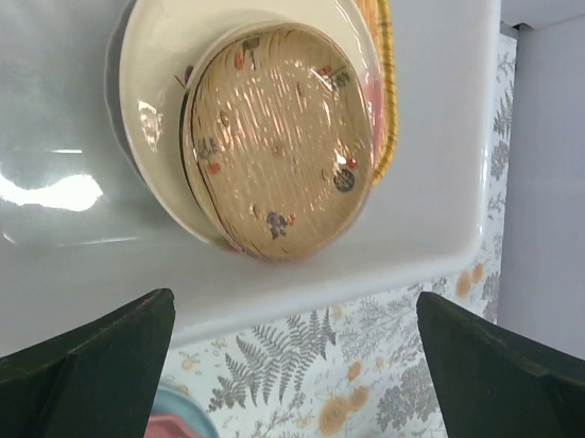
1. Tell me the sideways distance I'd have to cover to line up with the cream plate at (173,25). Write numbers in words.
Left by seven centimetres.
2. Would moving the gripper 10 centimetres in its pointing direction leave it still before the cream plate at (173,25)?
Yes.
